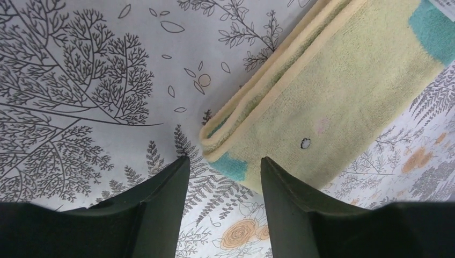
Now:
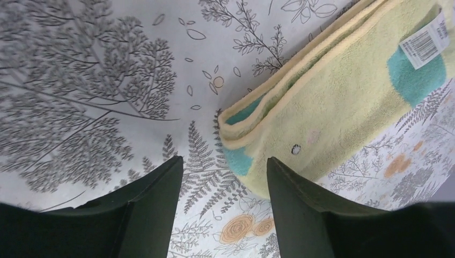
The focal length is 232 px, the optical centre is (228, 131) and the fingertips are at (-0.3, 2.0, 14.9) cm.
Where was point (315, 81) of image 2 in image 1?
[312, 69]
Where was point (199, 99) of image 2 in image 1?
[184, 100]
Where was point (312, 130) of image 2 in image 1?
[320, 119]
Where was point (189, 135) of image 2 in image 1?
[176, 140]
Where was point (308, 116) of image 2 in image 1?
[310, 108]
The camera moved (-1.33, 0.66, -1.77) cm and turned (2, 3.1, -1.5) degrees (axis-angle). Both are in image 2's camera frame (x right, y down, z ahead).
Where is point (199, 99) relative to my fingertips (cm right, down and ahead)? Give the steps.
Match in image 1: (184, 100)
Lens distortion: small
Without the rotation = (184, 100) rotated by (-2, -3.1, 1.5) degrees = (172, 107)
Disparity in x = 172 - 199 = -27 px
Pixels from centre = 172 - 228 = -56 px
Depth = (focal length × move right - pixels from centre × move ahead) / disparity = (232 × (-1.33) - (-56) × (-1.77)) / (-27) = (-308.56 - 99.12) / (-27) = -407.68 / (-27) = 15.1 cm
Right of the camera = (x - centre x) × depth / focal length = (199 - 228) × 15.1 / 232 = -1.9 cm
Down from the camera = (y - centre y) × depth / focal length = (99 - 131) × 15.1 / 232 = -2.1 cm
Offset = (right, down, depth) - fingertips = (-1.9, -2.1, 15.1) - (-0.3, 2.0, 14.9) = (-1.6, -4.1, 0.2) cm
If I closed now, would that point be between the fingertips? no
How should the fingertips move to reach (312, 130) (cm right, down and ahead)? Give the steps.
Match in image 1: (320, 119)
Lens distortion: too large to triangulate
Depth ≈ 19.4 cm
Right of the camera = (x - centre x) × depth / focal length = (312 - 228) × 19.4 / 232 = 7.0 cm
Down from the camera = (y - centre y) × depth / focal length = (130 - 131) × 19.4 / 232 = -0.1 cm
Offset = (right, down, depth) - fingertips = (7.0, -0.1, 19.4) - (-0.3, 2.0, 14.9) = (7.3, -2.1, 4.5) cm
If I closed now, would that point be between the fingertips? no
